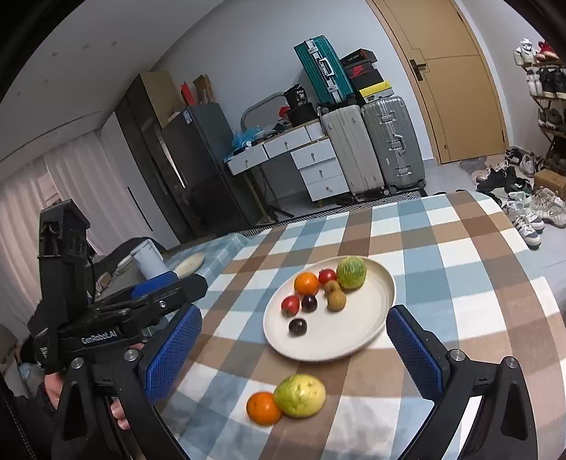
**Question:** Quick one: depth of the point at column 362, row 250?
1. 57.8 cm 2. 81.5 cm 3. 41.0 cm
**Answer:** 3

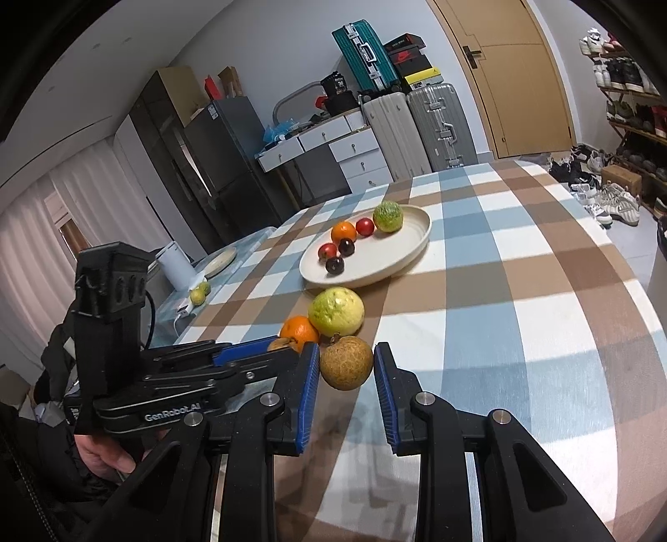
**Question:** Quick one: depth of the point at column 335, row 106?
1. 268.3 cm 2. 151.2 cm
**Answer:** 2

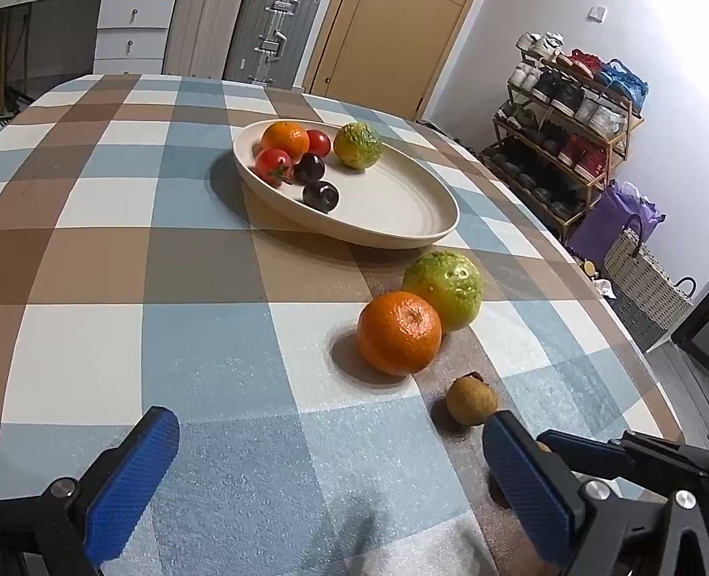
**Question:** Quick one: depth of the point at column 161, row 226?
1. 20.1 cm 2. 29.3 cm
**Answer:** 1

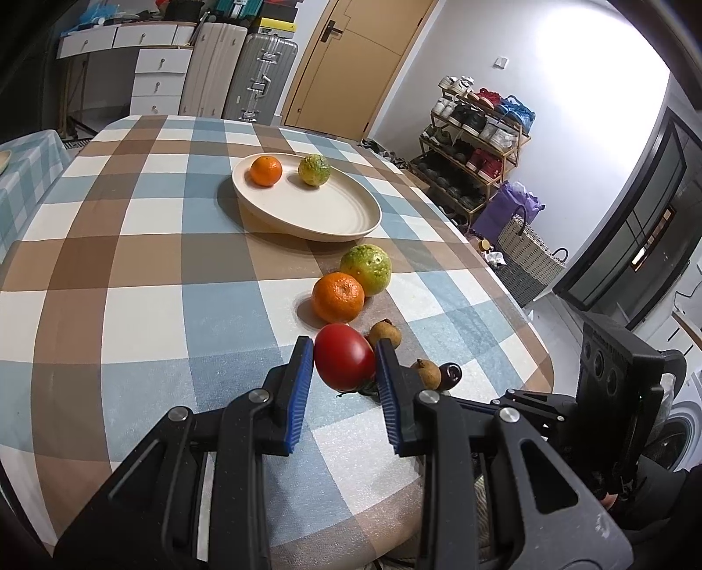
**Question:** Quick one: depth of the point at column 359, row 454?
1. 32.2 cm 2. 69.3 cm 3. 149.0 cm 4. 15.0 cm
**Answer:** 4

